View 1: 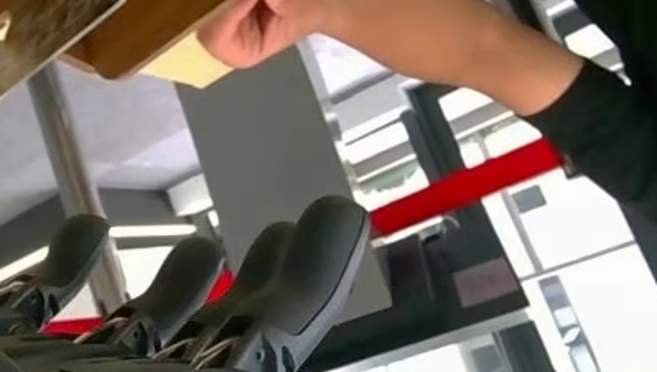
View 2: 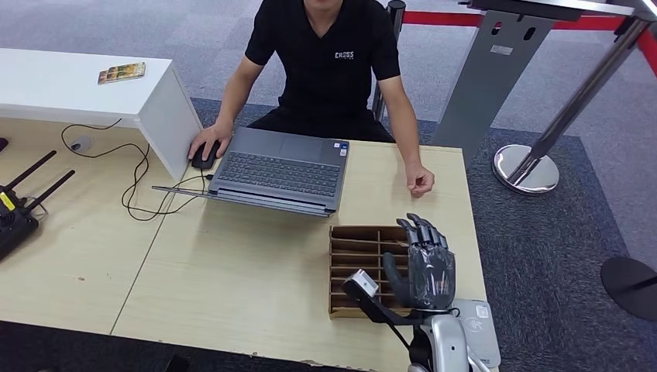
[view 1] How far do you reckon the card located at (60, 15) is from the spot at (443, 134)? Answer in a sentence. A straight line from the card located at (60, 15) to the spot at (443, 134) would be 3.47 m long.
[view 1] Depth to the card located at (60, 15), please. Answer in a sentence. Looking through the camera, the card located at (60, 15) is about 0.16 m away.
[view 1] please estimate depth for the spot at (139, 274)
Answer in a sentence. The camera is separated from the spot at (139, 274) by 3.47 m.
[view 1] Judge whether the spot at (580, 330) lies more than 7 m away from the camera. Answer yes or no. No.
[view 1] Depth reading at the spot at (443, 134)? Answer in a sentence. The camera sees the spot at (443, 134) at a depth of 3.58 m.
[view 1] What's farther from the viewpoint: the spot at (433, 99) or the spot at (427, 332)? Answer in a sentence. Given the spot at (433, 99) and the spot at (427, 332), the farther one from the lens is the spot at (433, 99).
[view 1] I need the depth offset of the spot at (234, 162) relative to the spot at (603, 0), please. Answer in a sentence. The range offset of the spot at (234, 162) beyond the spot at (603, 0) is 0.27 m.
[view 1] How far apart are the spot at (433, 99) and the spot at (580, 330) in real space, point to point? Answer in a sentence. distance from the spot at (433, 99) to the spot at (580, 330) is roughly 1.22 m
